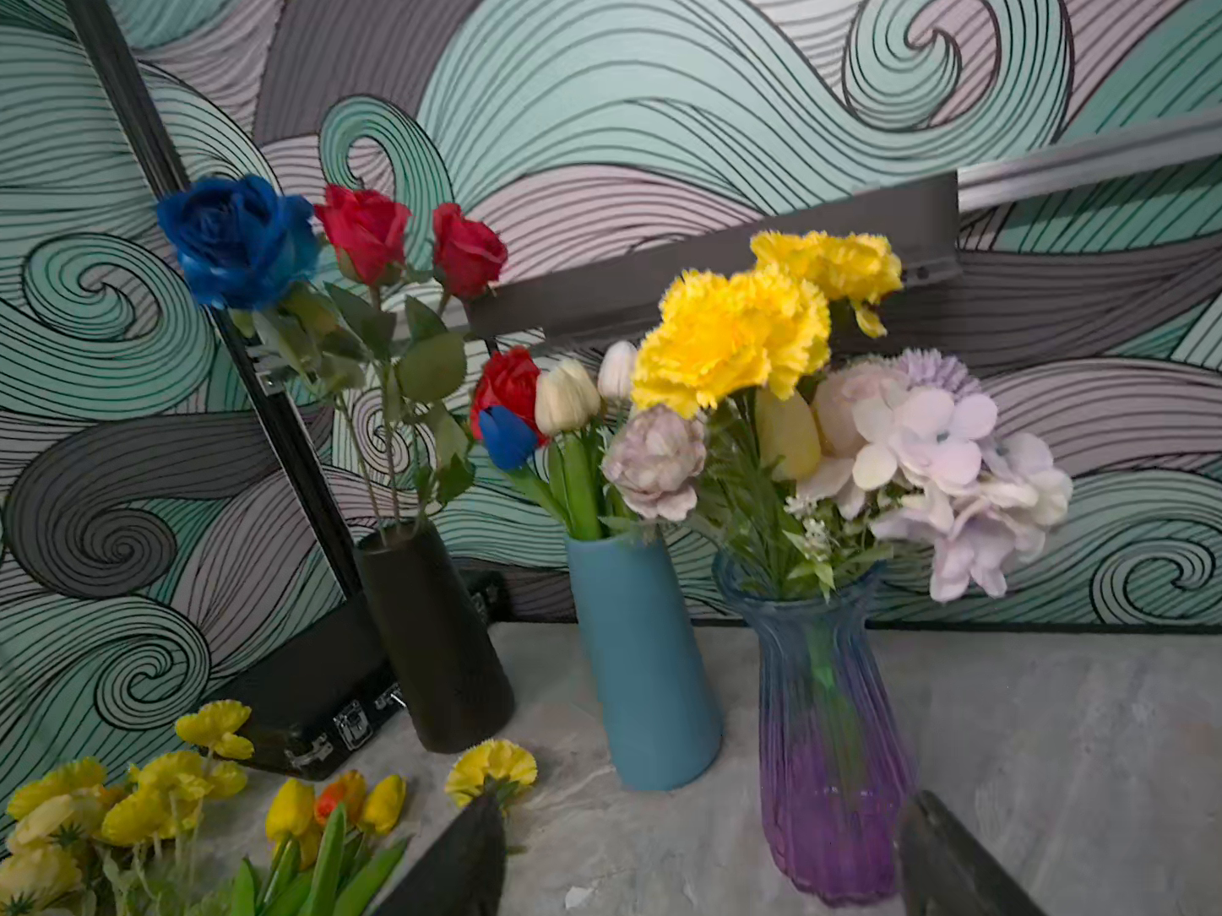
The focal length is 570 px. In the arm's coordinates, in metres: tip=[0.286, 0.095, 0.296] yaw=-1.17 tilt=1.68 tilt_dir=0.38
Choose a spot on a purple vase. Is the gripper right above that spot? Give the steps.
Purple vase: pixel (832, 772)
Going straight down, the gripper lands: below the picture
Offset right in the picture ≈ 0.046 m
Offset up in the picture ≈ 0.195 m
Picture right, in the arm's axes = (cos(yaw), sin(yaw)) = (cos(-1.17), sin(-1.17)) = (0.390, -0.921)
Picture up, in the arm's axes = (-sin(yaw), cos(yaw)) = (0.921, 0.390)
Move = offset right · picture right + offset up · picture up = 0.046 · (0.390, -0.921) + 0.195 · (0.921, 0.390) = (0.198, 0.034) m
Target = tip + move = (0.286, 0.095) + (0.198, 0.034) = (0.484, 0.129) m
Length of the move = √(0.198² + 0.034²) = 0.201 m
Lined up (within 0.02 m)? 0.201 ≥ 0.02, so no
